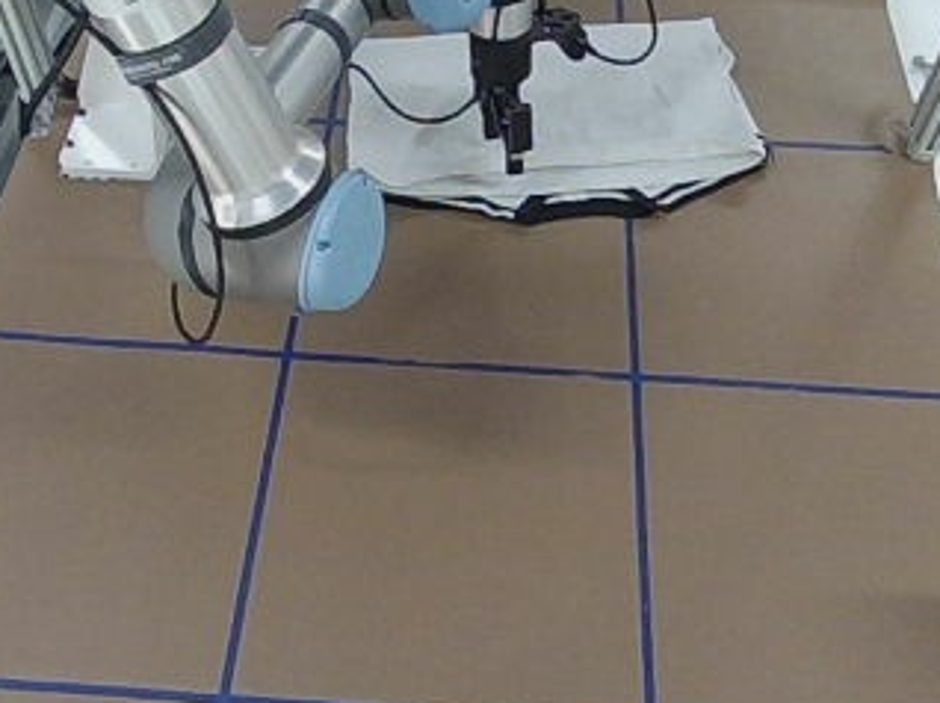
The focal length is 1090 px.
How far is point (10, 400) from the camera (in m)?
1.219
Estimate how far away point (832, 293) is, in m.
1.311
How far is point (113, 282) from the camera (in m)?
1.320
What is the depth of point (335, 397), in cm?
122.3
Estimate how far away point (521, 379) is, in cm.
123.7
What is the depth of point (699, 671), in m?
1.039
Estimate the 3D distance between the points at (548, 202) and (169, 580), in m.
0.665
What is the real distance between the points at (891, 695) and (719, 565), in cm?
19.6
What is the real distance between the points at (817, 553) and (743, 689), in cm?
17.5
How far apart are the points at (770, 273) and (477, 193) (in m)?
0.377
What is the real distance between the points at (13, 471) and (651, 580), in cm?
68.0
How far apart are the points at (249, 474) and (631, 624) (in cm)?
42.6
